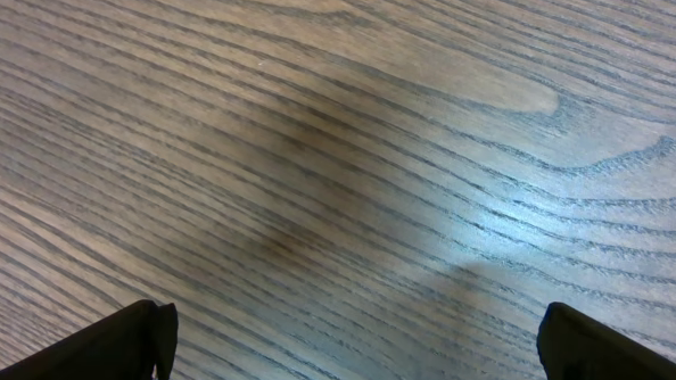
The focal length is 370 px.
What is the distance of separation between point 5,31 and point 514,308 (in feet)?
0.79

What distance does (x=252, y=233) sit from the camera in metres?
0.14

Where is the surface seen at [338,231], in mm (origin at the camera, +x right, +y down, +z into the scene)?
(0, 16, 139)

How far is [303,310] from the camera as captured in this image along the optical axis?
0.14m

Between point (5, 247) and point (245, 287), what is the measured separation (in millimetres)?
109

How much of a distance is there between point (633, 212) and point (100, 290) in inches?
8.05

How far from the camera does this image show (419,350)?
133 mm

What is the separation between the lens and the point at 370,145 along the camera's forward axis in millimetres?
139

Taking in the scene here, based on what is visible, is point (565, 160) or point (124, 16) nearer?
point (565, 160)

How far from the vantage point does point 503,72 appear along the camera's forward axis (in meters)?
0.13

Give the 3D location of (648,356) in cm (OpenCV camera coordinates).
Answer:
(5.6, 3.0, 6.5)

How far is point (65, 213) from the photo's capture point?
6.14 inches

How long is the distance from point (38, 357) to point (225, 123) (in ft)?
0.33

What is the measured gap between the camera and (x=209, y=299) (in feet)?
0.48

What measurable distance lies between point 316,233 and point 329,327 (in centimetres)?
3.5

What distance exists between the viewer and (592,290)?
126 millimetres

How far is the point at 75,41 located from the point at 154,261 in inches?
3.94

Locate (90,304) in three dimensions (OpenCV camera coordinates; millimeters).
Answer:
(-102, 47, 152)

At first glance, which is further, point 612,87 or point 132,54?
point 132,54

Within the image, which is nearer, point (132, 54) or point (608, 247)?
point (608, 247)

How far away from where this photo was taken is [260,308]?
0.467 ft
